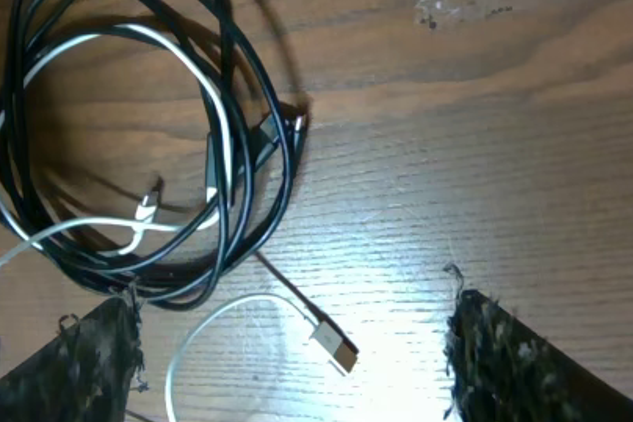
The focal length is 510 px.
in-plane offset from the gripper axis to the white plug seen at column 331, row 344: right 2.4 centimetres and down 12.1 centimetres
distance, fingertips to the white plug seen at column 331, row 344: 17.7 centimetres
